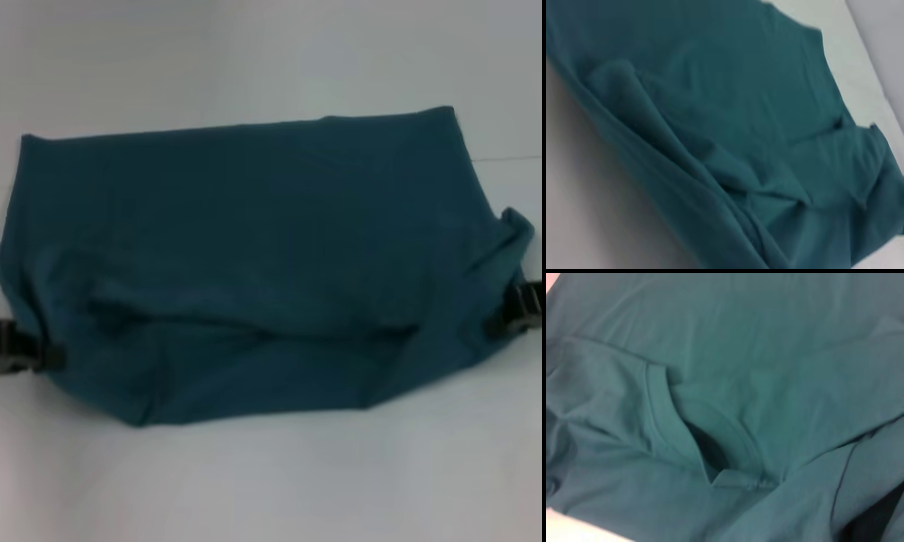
**depth from camera for the ribbed collar @ (714, 440)
I need it in centimetres.**
That's 30.4 cm.

**Which is at a greater distance from the camera, the spot at (598, 419) or the spot at (690, 502)?**
The spot at (598, 419) is further.

**Is the spot at (713, 532) in excess of 20 cm from the lens?**
Yep

**What is the distance between the camera and the spot at (825, 293) in centimetres?**
Close to 30.9 cm.

**What's the depth of the spot at (875, 351) in this frame in centimetres?**
Estimated at 27.2 cm.

**From the camera, how far is the spot at (662, 477) in centimetres?**
It's about 31.8 cm away.

**In three-dimensional space, how far apart are the spot at (713, 532) and the ribbed collar @ (714, 440) in centimetres?**
Approximately 7.7 cm.

**please estimate depth for the spot at (792, 379)
I need it in centimetres.**
About 29.4 cm.

